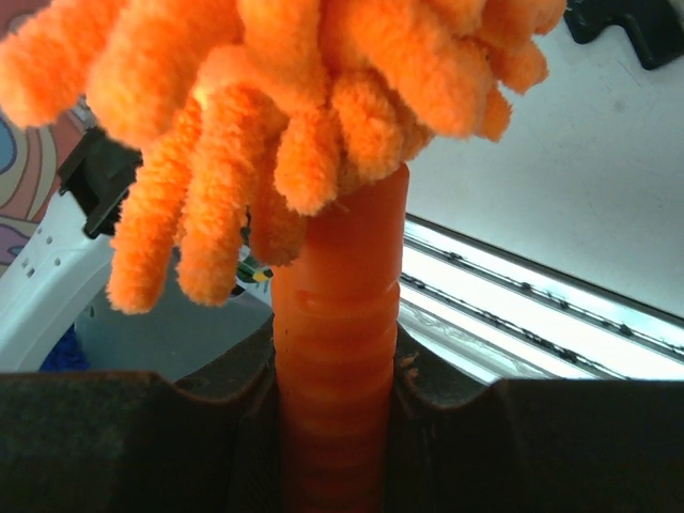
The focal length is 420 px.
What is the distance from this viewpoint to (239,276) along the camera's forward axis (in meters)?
0.425

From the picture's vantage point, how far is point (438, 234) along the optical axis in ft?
1.029

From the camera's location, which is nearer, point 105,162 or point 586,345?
point 586,345

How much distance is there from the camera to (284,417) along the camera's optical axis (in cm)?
8.7

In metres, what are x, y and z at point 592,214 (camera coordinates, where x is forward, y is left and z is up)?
(0.257, -0.154, 0.029)

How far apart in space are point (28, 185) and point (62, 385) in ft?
2.158

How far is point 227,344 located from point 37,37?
43.3cm

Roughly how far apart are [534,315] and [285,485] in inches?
9.33

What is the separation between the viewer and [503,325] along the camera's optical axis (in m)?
0.294

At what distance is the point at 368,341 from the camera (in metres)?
0.079

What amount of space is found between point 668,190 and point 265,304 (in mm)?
327

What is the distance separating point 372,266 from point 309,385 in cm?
2.6

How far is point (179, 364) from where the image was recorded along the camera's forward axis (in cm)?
50.7

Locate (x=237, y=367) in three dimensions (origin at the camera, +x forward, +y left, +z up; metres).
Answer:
(0.086, 0.021, -0.021)

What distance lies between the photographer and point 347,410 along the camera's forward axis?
8.2 cm

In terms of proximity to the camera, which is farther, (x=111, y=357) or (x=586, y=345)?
(x=111, y=357)

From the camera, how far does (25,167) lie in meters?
0.541

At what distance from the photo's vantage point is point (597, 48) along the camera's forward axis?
24.6cm

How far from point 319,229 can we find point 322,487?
0.057 meters

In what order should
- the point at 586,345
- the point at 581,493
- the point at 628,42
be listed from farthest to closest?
the point at 586,345, the point at 628,42, the point at 581,493

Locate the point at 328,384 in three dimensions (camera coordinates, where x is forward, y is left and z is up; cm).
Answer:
(8.0, 0.2, -2.3)

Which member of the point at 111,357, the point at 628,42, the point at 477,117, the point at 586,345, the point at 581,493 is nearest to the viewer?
the point at 581,493

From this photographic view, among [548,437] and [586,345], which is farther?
[586,345]
